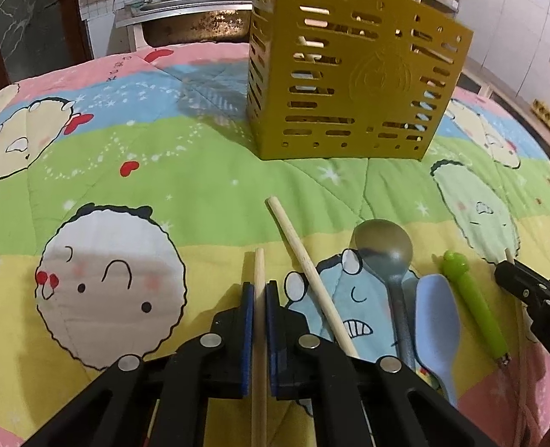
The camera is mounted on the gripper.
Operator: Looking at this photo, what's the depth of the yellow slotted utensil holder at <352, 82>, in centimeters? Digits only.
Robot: 14.2
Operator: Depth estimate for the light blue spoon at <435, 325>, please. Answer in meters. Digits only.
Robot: 0.113
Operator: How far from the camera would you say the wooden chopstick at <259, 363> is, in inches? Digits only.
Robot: 4.0
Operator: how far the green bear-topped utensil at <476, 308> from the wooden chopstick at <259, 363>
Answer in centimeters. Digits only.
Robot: 13.1
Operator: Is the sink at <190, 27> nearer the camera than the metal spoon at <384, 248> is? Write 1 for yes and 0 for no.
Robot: 0
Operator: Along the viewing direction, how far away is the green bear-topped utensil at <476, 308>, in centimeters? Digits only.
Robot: 11.9
